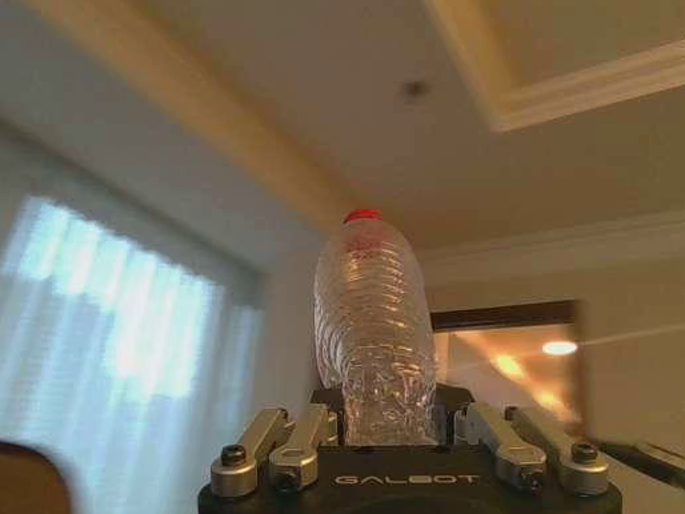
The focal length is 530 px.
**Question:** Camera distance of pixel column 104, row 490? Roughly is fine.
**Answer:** Somewhere near 205 centimeters.

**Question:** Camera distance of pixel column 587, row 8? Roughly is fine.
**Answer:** Somewhere near 160 centimeters.

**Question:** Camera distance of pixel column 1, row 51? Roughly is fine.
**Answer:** Somewhere near 159 centimeters.

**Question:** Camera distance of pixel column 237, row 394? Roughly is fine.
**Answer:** Somewhere near 250 centimeters.

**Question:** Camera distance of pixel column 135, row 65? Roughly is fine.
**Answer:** Somewhere near 168 centimeters.

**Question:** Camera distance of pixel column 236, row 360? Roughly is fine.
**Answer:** Somewhere near 258 centimeters.

